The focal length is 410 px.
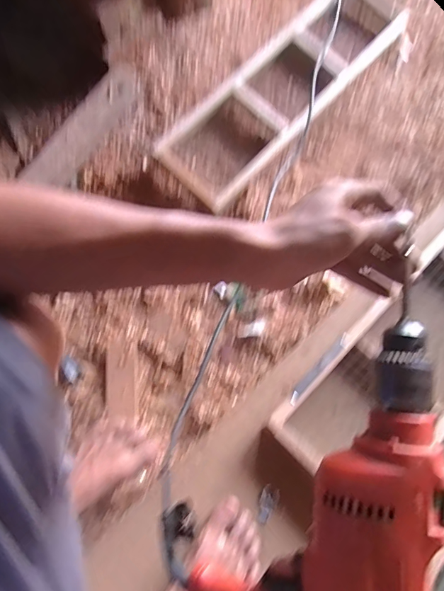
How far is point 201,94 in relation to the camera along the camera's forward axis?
2.669 ft

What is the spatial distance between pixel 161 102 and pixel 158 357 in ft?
1.620

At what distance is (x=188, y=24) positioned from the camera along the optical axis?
0.840m

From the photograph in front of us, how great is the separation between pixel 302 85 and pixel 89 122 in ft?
1.422

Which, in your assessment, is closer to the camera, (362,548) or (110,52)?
(362,548)

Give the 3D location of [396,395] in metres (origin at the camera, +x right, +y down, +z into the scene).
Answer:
(0.117, 0.067, 0.276)

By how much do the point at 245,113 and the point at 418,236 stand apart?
402 millimetres

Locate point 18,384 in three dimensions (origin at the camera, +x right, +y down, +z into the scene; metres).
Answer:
(-0.128, 0.056, 0.254)

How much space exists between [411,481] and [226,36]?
89.5cm

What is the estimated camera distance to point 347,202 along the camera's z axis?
1.003ft

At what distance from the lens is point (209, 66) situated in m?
0.835

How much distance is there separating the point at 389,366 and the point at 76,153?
2.204ft

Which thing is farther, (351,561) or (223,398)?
(223,398)

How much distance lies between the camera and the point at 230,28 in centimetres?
87.0

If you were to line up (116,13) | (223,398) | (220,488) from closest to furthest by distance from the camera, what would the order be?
1. (220,488)
2. (223,398)
3. (116,13)

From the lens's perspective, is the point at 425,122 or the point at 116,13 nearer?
the point at 116,13

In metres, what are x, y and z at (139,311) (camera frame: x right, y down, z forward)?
(-0.144, 0.029, 0.710)

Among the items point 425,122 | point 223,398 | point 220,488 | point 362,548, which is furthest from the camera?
point 425,122

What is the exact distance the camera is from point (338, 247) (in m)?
0.288

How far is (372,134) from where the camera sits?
33.73 inches

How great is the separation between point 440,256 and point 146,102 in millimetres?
606

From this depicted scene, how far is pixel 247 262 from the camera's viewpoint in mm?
283

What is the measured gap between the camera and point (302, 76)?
0.855 meters
